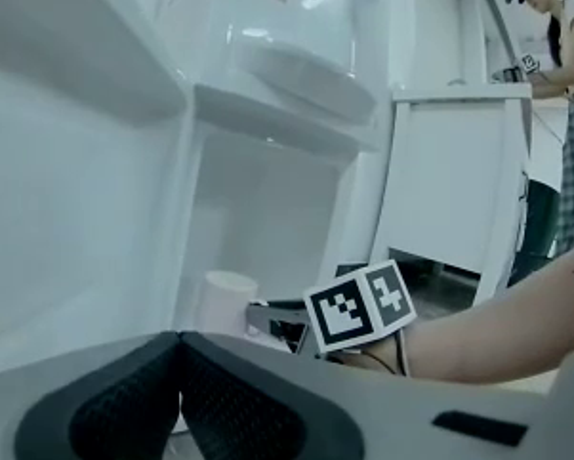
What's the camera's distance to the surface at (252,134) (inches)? roughly 12.4 inches
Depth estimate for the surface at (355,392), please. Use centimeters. roughly 8.1 centimeters
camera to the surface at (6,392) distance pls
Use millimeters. roughly 47 millimeters
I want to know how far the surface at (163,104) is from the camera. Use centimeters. roughly 19.9 centimeters
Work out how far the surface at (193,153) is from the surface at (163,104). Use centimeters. roughly 6.3 centimeters
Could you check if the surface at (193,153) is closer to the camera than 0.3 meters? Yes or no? yes
